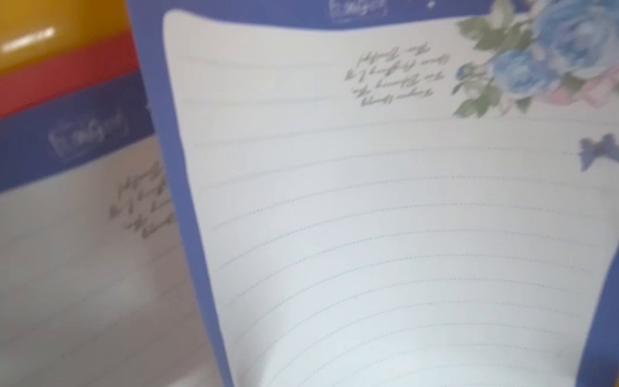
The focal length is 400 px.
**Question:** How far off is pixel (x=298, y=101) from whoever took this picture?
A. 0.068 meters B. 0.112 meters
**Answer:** B

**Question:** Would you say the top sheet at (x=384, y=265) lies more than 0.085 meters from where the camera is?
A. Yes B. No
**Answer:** A

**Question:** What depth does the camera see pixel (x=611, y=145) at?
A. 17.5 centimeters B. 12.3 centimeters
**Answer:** B

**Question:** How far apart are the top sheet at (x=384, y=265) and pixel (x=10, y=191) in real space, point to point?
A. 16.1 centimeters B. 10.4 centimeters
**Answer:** B

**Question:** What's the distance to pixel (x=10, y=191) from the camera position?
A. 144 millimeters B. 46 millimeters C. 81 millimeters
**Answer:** C

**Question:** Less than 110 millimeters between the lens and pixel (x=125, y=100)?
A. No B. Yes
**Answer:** B

